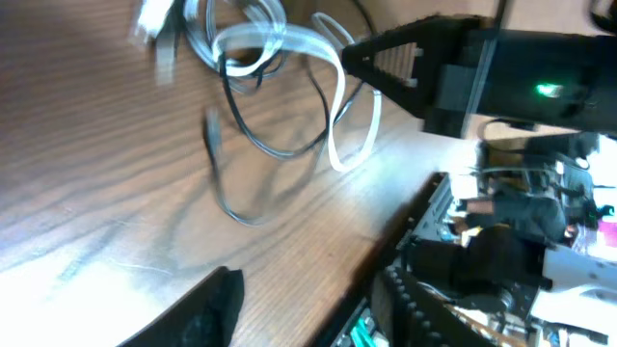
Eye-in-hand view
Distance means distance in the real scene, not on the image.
straight-line distance pixel (229, 139) to pixel (203, 190) ... 0.04 m.
dist pixel (161, 151) to pixel (76, 215) ... 0.06 m.
distance from camera to pixel (506, 239) ... 0.33 m.
lens-to-pixel (284, 181) distance ... 0.29 m.
distance from pixel (506, 239) to pixel (284, 181) ... 0.25 m.
pixel (203, 190) depth from viewpoint ... 0.23 m.
pixel (315, 21) distance from lens ... 0.32 m.
range to pixel (76, 215) ... 0.17 m.
